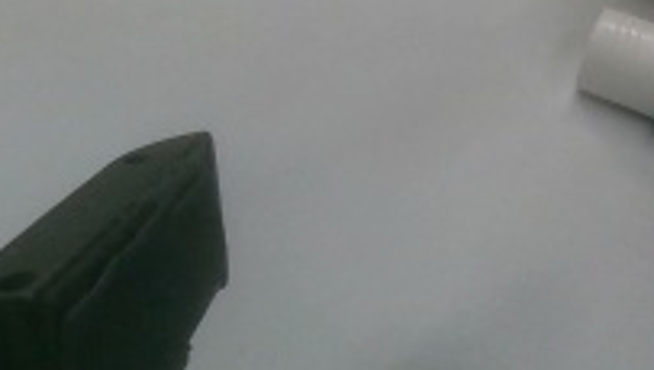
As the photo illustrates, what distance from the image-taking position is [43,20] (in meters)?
0.224

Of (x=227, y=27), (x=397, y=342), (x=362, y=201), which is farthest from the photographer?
(x=227, y=27)

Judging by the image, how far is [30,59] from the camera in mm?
213

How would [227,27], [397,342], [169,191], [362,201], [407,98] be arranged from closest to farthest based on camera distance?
[169,191] < [397,342] < [362,201] < [407,98] < [227,27]

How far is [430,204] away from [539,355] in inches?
1.82

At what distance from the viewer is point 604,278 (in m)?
0.161

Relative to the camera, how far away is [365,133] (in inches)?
7.57

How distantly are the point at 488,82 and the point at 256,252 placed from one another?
3.36 inches

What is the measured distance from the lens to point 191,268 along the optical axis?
85 millimetres

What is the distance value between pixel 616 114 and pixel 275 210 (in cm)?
10.2

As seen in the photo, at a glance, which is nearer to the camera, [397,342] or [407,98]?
[397,342]

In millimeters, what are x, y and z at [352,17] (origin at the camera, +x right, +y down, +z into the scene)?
(9, -54, 223)

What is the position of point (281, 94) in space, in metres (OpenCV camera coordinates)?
(-0.012, -0.026, 0.202)

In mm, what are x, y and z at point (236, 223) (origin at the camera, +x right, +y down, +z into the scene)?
(-21, 9, 176)

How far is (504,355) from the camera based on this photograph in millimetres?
151

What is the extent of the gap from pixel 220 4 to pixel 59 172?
0.245 feet

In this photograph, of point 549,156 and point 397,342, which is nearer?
point 397,342

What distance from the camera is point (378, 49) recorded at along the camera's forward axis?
213 millimetres

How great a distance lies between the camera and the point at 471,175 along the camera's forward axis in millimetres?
182

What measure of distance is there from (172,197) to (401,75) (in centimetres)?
13.6

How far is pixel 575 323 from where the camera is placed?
15.5 cm

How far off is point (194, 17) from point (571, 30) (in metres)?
0.121

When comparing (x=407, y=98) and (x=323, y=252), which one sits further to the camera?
(x=407, y=98)
